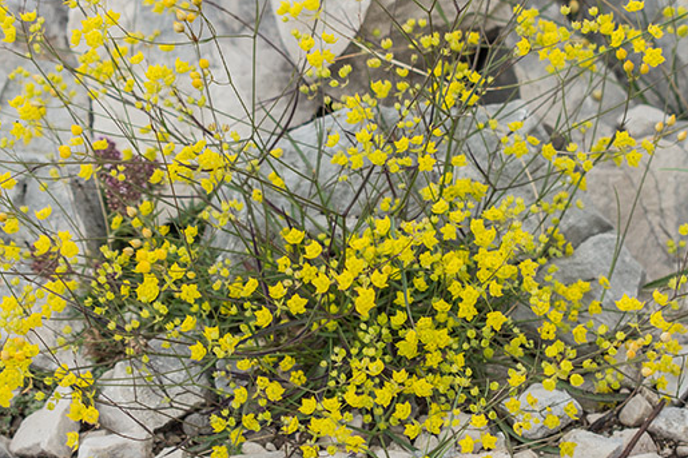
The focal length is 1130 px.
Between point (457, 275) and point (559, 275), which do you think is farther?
point (559, 275)

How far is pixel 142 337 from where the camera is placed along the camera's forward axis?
7.43 ft

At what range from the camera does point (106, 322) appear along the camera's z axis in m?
2.35

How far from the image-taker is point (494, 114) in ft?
8.47

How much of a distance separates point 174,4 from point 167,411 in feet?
3.04

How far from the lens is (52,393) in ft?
7.69

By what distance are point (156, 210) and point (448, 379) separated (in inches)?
34.6

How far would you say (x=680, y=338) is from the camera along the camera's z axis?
97.9 inches

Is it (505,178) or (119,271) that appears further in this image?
(505,178)

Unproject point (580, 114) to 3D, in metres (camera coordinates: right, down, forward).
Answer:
(0.60, -0.29, 2.82)

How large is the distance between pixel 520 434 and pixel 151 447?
2.56 feet

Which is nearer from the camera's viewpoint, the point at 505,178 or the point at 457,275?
the point at 457,275

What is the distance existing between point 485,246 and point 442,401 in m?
0.32

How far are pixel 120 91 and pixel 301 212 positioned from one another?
0.44m

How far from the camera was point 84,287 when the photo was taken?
2419mm

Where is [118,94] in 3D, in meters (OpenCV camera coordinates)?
(-0.50, -0.30, 2.50)

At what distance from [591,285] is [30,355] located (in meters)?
1.15

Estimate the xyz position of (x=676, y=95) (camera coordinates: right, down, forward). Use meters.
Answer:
(0.90, -0.36, 3.02)

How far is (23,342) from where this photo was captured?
189 centimetres

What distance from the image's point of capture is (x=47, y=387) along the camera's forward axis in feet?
7.96

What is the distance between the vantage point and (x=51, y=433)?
7.92 feet
